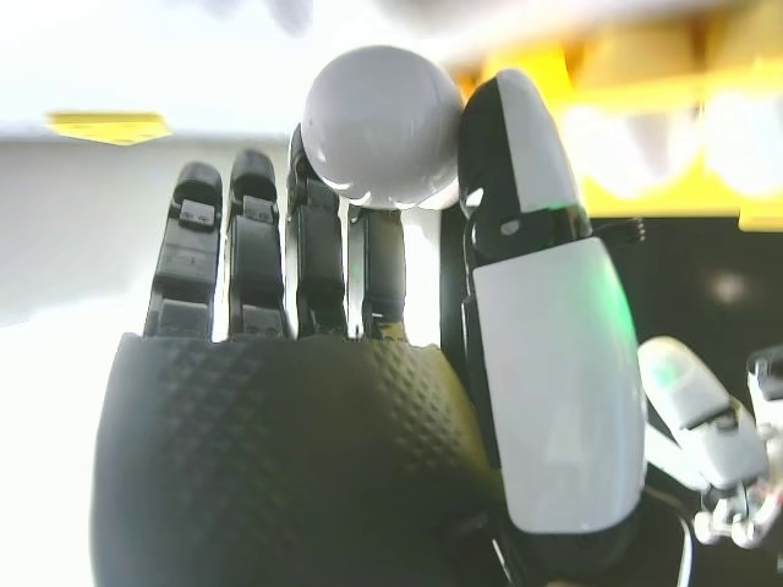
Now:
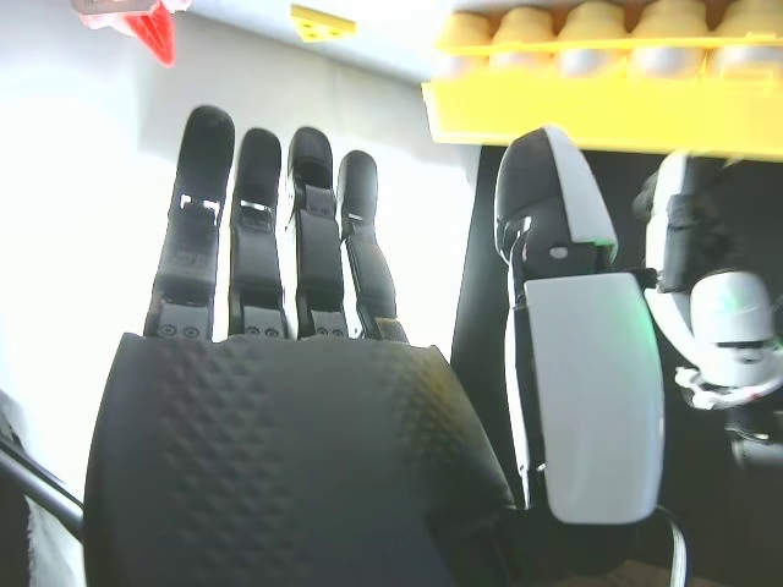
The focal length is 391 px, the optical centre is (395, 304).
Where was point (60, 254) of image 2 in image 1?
out of view
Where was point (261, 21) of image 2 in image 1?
[34, 130]
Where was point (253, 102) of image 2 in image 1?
[79, 225]
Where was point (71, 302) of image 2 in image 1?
out of view
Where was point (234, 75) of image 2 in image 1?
[39, 200]
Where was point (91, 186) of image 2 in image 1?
out of view
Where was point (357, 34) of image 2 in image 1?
[167, 116]
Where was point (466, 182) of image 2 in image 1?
[414, 238]
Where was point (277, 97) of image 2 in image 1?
[112, 209]
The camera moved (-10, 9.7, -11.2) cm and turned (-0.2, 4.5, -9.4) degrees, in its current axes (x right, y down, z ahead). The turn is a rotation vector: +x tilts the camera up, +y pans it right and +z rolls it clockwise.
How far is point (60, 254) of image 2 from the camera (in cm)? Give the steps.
Same point in image 1: out of view, so can't triangulate
Estimated depth ~ 32.7 cm
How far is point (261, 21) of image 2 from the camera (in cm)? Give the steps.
Same point in image 1: (34, 130)
Lens distortion: too large to triangulate
Estimated depth ~ 31.5 cm
